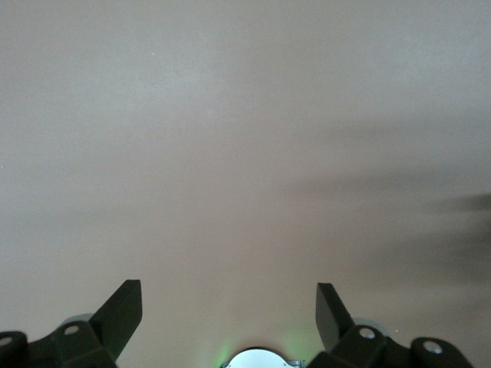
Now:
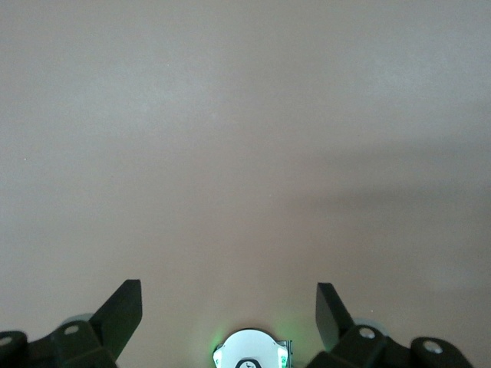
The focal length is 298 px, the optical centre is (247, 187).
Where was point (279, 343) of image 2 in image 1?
[290, 364]
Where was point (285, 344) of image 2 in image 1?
[297, 364]
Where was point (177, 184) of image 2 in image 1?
[171, 191]
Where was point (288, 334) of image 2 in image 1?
[301, 353]
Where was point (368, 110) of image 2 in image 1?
[395, 100]
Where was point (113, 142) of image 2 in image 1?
[97, 145]
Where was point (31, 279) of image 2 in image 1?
[22, 293]
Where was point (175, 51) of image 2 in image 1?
[161, 37]
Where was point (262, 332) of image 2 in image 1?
[271, 352]
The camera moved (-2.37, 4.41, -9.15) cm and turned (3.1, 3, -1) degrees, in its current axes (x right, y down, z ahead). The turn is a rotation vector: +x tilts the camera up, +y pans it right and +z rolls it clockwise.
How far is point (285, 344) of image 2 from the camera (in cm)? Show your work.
Match in image 1: (297, 364)
Lens distortion: small
With the camera's turn undone = (297, 364) rotated by (-3.1, -3, 1) degrees = (279, 386)
Parallax in y = 386 - 344 = 42 px
Pixels from centre = 386 - 187 = 199 px
Depth = (focal length × move down - pixels from centre × move ahead) / parallax = (298 × 4.41 - 199 × (-9.15)) / 42 = (1314.18 - (-1820.85)) / 42 = 3135.03 / 42 = 74.6 cm
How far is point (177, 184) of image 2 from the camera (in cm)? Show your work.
Match in image 1: (171, 191)
Lens distortion: small
With the camera's turn undone = (171, 191) rotated by (-3.1, -3, 1) degrees = (154, 206)
Parallax in x = 154 - 177 = -23 px
Pixels from centre = 154 - 247 = -93 px
Depth = (focal length × move right - pixels from centre × move ahead) / parallax = (298 × (-2.37) - (-93) × (-9.15)) / (-23) = (-706.26 - 850.95) / (-23) = -1557.21 / (-23) = 67.7 cm
